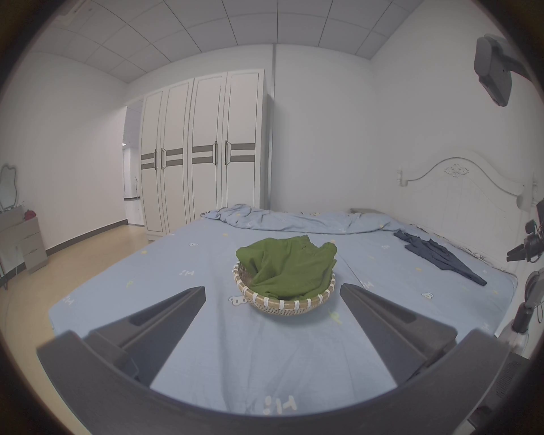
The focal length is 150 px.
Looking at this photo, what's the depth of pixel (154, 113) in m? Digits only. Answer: 1.22
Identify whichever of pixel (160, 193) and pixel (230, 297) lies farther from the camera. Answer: pixel (160, 193)
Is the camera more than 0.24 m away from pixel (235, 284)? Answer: yes
